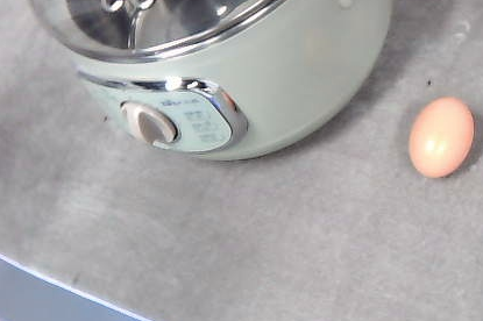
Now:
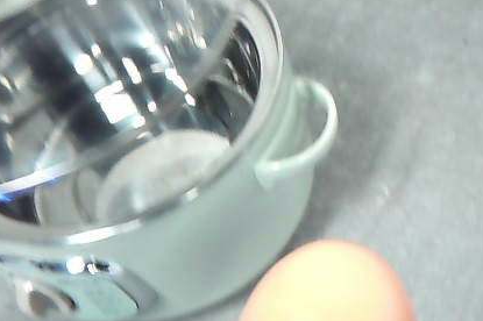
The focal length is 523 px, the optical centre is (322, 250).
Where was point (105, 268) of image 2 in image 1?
[202, 86]
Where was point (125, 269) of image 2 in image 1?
[219, 89]
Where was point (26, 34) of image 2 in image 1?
out of view
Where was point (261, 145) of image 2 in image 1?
out of view
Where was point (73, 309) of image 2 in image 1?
[176, 137]
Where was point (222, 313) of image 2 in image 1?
[306, 153]
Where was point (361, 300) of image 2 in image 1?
moved
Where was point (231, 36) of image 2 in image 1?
out of view
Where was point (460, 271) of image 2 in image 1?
out of view
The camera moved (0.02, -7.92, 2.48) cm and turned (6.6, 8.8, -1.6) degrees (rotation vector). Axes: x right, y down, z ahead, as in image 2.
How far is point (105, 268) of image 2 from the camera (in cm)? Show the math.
Same point in image 1: (202, 86)
Lens distortion: small
Without the rotation = (202, 86) rotated by (-6.6, -8.8, 1.6) degrees = (123, 140)
Parallax in y = 140 − 268 = -128 px
Pixels from centre = 140 − 250 = -110 px
Depth = (focal length × move down − pixels from centre × move ahead) ÷ parallax = (523 × (-7.92) − (-110) × 2.48) ÷ (-128) = (-4142.16 − (-272.8)) ÷ (-128) = -3869.36 ÷ (-128) = 30.2 cm
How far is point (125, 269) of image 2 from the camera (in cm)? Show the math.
Same point in image 1: (219, 89)
Lens distortion: small
Without the rotation = (219, 89) rotated by (-6.6, -8.8, 1.6) degrees = (140, 144)
Parallax in y = 144 − 269 = -125 px
Pixels from centre = 144 − 250 = -106 px
Depth = (focal length × move down − pixels from centre × move ahead) ÷ parallax = (523 × (-7.92) − (-106) × 2.48) ÷ (-125) = (-4142.16 − (-262.88)) ÷ (-125) = -3879.28 ÷ (-125) = 31.0 cm
